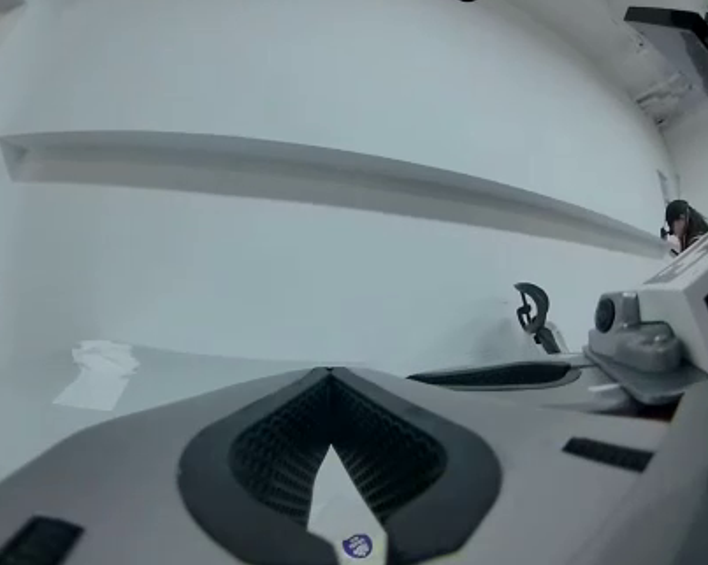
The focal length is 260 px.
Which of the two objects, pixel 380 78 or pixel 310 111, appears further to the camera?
pixel 380 78

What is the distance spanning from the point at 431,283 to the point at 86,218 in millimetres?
1406

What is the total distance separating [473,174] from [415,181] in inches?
9.45

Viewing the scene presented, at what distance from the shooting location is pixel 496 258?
1.207 meters

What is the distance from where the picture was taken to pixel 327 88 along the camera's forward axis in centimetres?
79.9

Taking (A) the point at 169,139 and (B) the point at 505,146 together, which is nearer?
(A) the point at 169,139

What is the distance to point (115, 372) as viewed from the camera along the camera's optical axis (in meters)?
0.515

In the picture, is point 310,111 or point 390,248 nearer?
point 310,111

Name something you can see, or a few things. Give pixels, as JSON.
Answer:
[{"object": "pack", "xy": [334, 502]}]

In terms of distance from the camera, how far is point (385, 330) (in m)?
1.046

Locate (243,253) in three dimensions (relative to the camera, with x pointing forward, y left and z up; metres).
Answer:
(0.884, 0.391, 0.097)

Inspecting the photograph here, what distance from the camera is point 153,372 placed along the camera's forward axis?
604 mm

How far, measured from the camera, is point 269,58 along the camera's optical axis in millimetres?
735

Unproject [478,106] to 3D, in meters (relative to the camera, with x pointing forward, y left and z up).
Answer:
(0.999, -0.591, 0.783)

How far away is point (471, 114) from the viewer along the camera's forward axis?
983 mm

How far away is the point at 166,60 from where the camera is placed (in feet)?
2.038

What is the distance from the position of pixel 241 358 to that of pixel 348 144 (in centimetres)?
83.2

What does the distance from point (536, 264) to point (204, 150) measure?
1.653 metres
